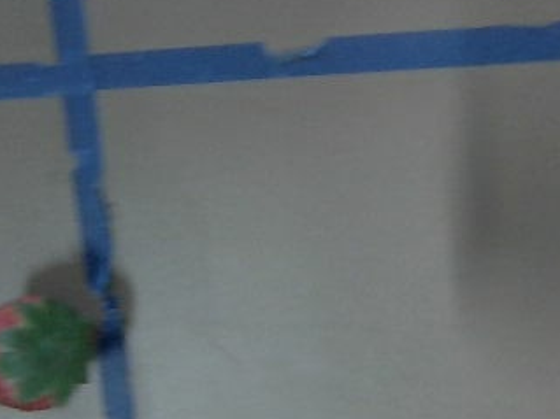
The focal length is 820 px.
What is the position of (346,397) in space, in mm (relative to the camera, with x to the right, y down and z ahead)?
(19, 53, 231)

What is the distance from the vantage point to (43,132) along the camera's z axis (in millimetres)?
234

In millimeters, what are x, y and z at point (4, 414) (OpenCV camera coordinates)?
(-83, 62, 253)

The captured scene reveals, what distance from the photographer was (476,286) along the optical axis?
8.59 inches

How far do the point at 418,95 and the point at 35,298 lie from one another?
117 mm

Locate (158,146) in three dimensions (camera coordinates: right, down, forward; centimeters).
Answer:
(-3.3, -1.8, 22.8)

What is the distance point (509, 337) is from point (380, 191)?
0.05 metres

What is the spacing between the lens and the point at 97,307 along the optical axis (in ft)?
0.79

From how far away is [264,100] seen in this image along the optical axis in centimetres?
22.0

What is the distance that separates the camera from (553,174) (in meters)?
0.21

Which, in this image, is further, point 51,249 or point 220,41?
point 51,249

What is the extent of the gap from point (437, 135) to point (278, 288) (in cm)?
6.1

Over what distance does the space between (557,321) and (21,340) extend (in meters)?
0.14

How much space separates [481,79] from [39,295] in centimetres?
14.0

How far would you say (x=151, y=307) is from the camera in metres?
0.24

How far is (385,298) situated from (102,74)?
0.10 m

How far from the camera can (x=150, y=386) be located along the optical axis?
0.24 metres

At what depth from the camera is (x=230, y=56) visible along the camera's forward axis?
0.721ft

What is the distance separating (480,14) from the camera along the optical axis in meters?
0.21
